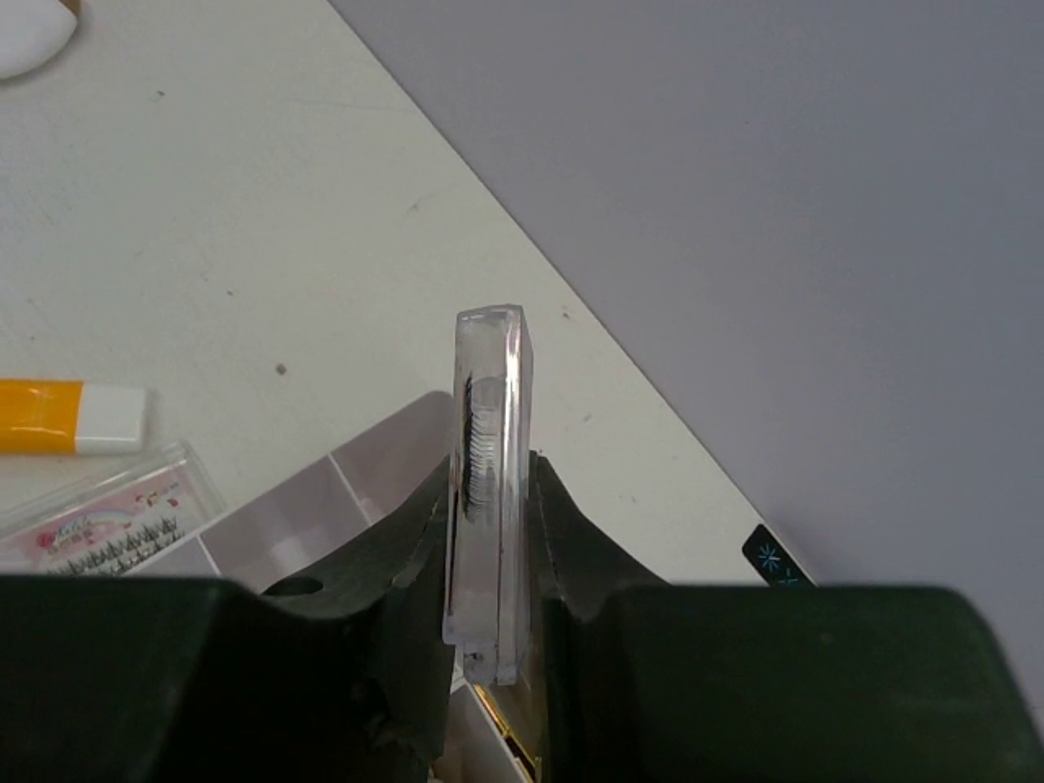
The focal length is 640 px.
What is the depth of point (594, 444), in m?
0.438
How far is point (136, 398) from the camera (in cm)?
31.1
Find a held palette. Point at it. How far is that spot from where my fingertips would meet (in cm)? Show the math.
Where the fingertips would meet: at (495, 472), depth ~ 14.9 cm
Held palette: at (490, 473), depth ~ 11.6 cm
Ahead = object depth - fingertip depth = 11.6 - 14.9 = -3.3 cm
Right of the fingertips ~ 0.0 cm
Down from the fingertips ~ -0.3 cm
Total distance = sqrt(ahead**2 + right**2 + down**2) = sqrt((-3.3)**2 + 0.0**2 + (-0.3)**2) = 3.3 cm
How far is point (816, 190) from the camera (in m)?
0.332
